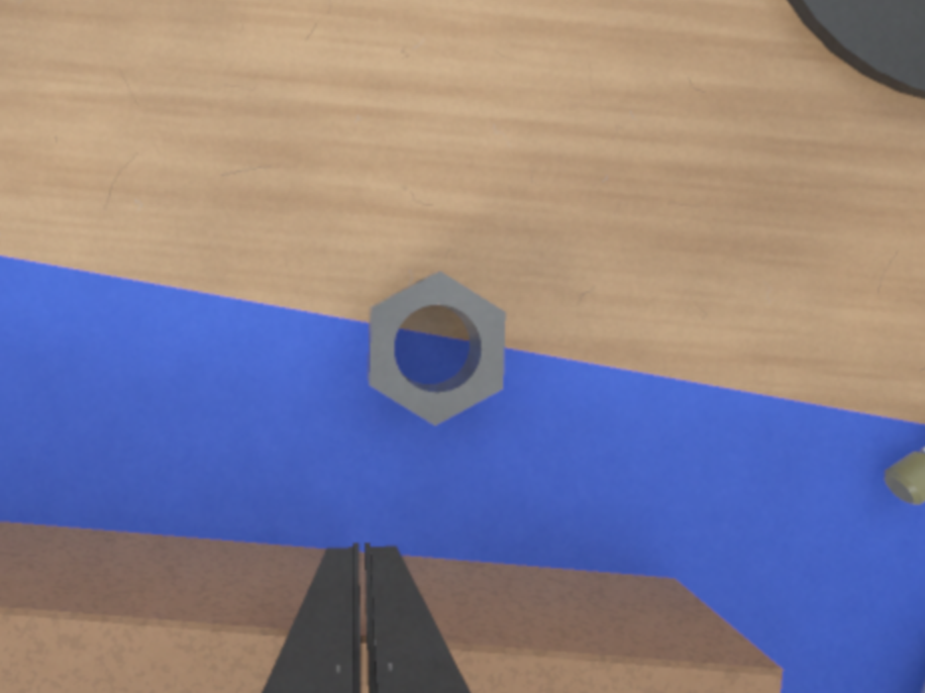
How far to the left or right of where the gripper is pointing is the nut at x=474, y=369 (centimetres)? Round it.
2 cm to the right
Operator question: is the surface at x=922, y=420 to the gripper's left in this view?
no
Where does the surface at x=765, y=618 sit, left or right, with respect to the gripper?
right
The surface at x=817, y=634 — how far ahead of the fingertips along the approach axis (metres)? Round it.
0.03 m
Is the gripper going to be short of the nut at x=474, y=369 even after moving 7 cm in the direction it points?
no
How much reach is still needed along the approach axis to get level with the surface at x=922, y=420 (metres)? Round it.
0.04 m
